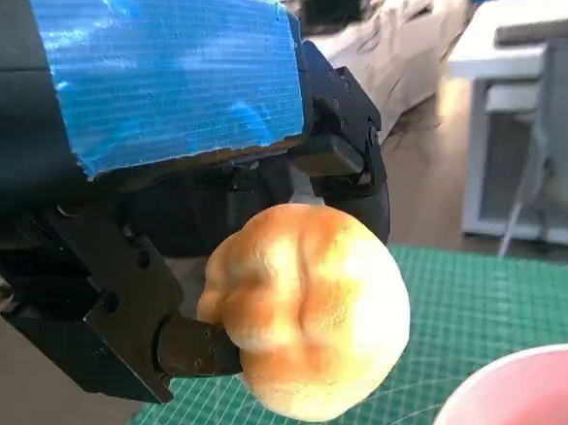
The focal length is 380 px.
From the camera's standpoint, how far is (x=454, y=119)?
257.8cm

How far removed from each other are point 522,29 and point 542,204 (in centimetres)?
45.0

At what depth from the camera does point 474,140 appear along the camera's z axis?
1.291 meters

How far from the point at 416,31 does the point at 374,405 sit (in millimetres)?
2775

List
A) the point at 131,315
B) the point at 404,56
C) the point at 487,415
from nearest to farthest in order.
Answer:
1. the point at 131,315
2. the point at 487,415
3. the point at 404,56

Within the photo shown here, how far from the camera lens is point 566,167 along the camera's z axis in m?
0.836

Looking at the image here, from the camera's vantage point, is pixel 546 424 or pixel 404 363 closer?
pixel 546 424

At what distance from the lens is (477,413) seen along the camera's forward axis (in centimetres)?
17.8

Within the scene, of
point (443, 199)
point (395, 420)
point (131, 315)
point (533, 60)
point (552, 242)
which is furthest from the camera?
point (443, 199)

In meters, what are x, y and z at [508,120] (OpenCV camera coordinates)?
(0.722, -0.296, 1.199)

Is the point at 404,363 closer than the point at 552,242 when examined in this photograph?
Yes

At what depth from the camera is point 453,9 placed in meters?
3.198

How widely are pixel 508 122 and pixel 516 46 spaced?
35.5cm

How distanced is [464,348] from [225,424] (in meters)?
0.196

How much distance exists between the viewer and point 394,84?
2.367 m

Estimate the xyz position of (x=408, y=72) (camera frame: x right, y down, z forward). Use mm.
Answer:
(843, -952, 2549)

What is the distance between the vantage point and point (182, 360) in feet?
0.296

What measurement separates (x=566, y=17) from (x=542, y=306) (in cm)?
100.4

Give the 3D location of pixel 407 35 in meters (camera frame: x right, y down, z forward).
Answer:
(0.795, -1.144, 2.419)

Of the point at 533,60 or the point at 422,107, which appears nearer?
the point at 533,60

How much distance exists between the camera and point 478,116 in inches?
48.81

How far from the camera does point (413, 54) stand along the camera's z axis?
2.561 m

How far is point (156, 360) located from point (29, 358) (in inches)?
64.44
